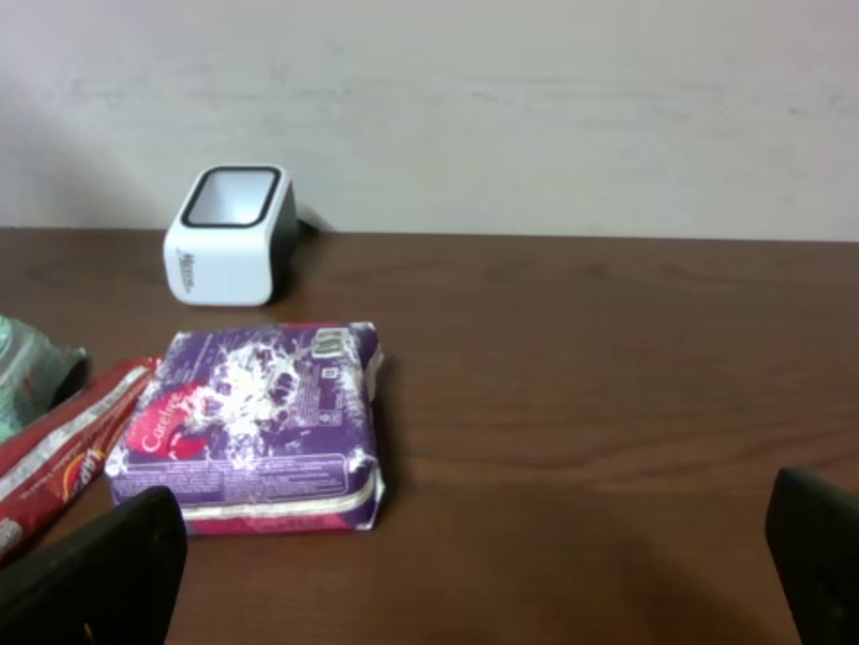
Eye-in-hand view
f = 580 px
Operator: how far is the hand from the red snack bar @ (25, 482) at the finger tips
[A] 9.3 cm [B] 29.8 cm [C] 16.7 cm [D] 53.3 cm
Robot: B
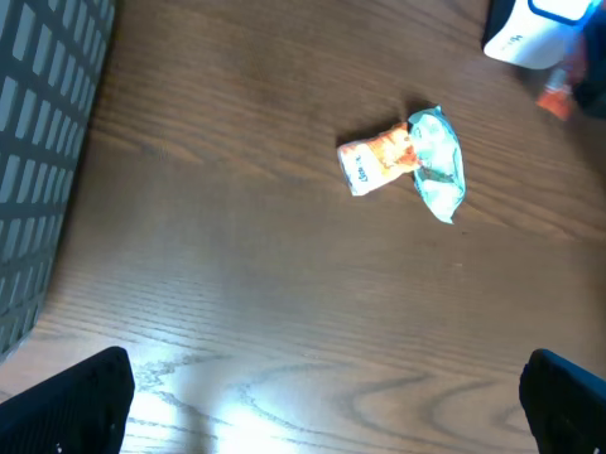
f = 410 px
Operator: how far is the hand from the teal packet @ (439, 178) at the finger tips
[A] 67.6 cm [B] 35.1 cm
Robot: B
